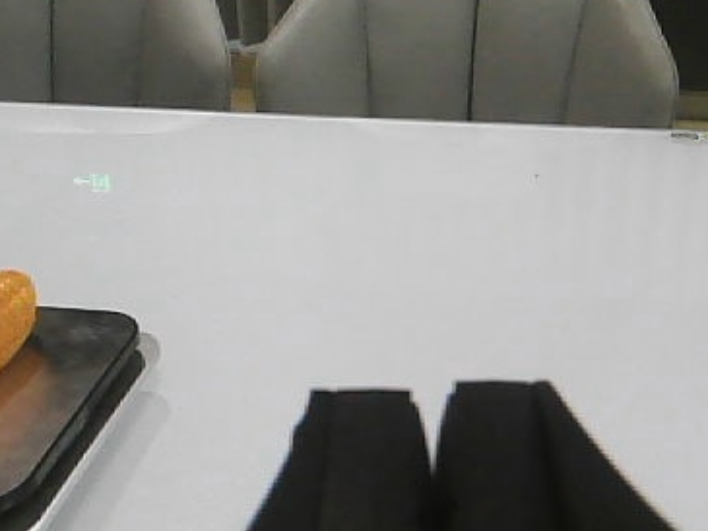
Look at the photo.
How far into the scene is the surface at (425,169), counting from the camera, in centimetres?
76.1 cm

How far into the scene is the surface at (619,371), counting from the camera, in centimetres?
49.3 cm

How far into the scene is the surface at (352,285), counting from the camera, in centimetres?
58.4 cm

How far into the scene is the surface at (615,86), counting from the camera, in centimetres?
102.8 cm

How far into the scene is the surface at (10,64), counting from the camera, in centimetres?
121.7 cm

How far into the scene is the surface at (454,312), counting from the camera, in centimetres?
55.3 cm

